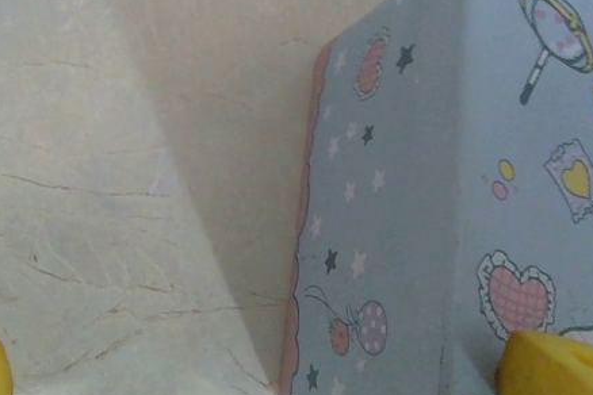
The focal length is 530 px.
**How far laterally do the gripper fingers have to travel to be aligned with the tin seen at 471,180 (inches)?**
1.6in right

